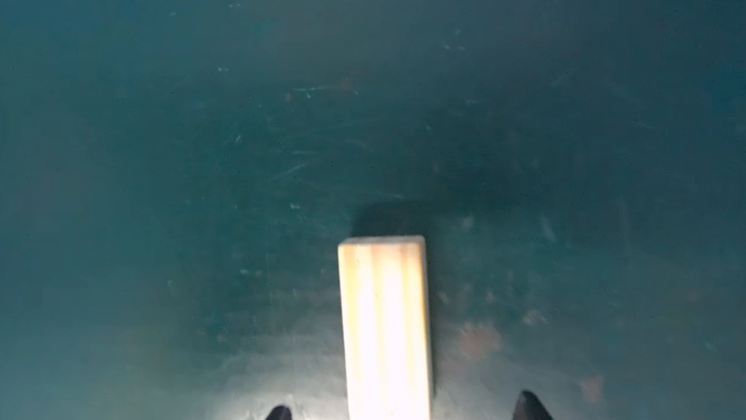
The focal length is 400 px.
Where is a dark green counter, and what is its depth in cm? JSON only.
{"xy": [59, 117], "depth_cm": 17.3}
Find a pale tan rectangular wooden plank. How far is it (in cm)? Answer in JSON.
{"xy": [385, 331], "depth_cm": 13.4}
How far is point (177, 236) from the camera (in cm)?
16.5
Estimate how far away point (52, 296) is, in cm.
18.0
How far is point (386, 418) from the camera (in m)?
0.14
